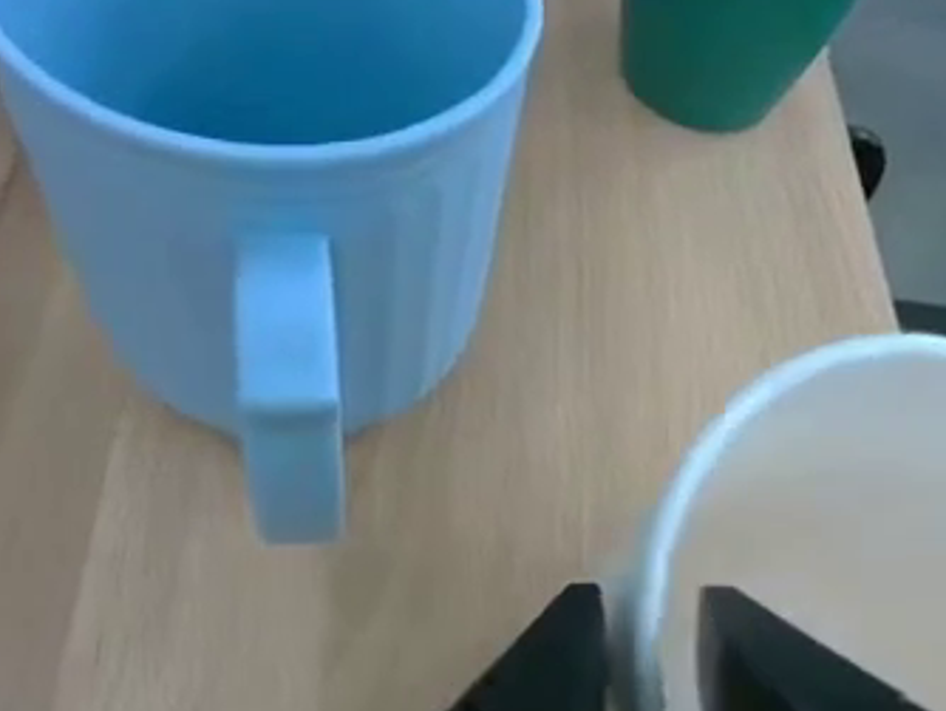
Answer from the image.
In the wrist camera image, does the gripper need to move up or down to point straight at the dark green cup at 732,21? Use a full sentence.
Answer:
In my own camera frame, to point at the dark green cup at 732,21 I have to go up.
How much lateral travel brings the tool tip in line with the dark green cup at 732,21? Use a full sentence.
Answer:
To line the gripper up with the dark green cup at 732,21, it needs to move 2.9 centimeters to the right.
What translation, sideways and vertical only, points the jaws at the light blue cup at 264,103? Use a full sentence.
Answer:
Centering the claw on the light blue cup at 264,103 means moving it 7.9 centimeters to the left and 5.9 centimeters up.
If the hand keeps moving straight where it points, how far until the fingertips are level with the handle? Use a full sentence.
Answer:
In the gripper's forward direction, the gap from the tips to the handle measures 2.0 centimeters.
